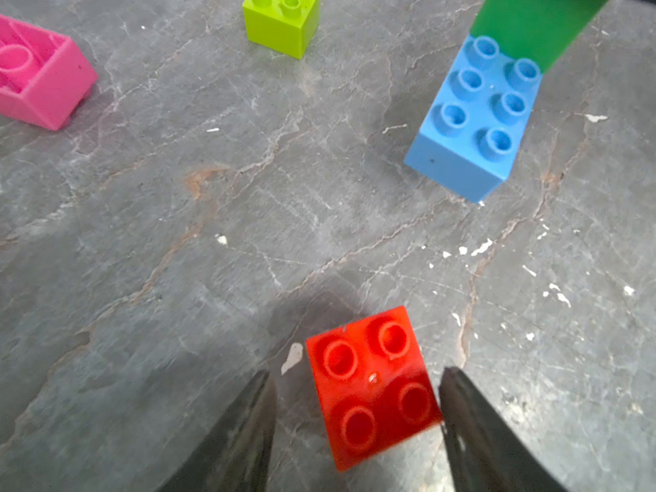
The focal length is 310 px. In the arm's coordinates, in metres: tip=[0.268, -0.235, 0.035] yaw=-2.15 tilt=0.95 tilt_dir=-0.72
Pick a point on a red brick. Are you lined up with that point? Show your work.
Red brick: at (372, 386)
Spot straight below the gripper: (357, 394)
Offset right in the image ≈ 0.002 m
Offset up in the image ≈ 0.002 m
Image right, in the arm's axes = (cos(yaw), sin(yaw)) = (cos(-2.15), sin(-2.15)) = (-0.547, -0.837)
Image up, in the arm's axes = (-sin(yaw), cos(yaw)) = (0.837, -0.547)
Move = offset right × image right + offset up × image up = 0.002 × (-0.547, -0.837) + 0.002 × (0.837, -0.547) = (0.001, -0.003) m
Goal = tip + move = (0.268, -0.235) + (0.001, -0.003) = (0.269, -0.238) m
Distance to move = √(0.001² + (-0.003)²) = 0.003 m
Lined up (within 0.02 m)? 0.003 < 0.02, so yes
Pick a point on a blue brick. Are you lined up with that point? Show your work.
Blue brick: at (468, 130)
Spot straight below the gripper: (357, 394)
Offset right in the image ≈ 0.031 m
Offset up in the image ≈ 0.073 m
Image right, in the arm's axes = (cos(yaw), sin(yaw)) = (cos(-2.15), sin(-2.15)) = (-0.547, -0.837)
Image up, in the arm's axes = (-sin(yaw), cos(yaw)) = (0.837, -0.547)
Move = offset right × image right + offset up × image up = 0.031 × (-0.547, -0.837) + 0.073 × (0.837, -0.547) = (0.044, -0.066) m
Goal = tip + move = (0.268, -0.235) + (0.044, -0.066) = (0.312, -0.301) m
Distance to move = √(0.044² + (-0.066)²) = 0.079 m
Lined up (within 0.02 m)? 0.079 ≥ 0.02, so no
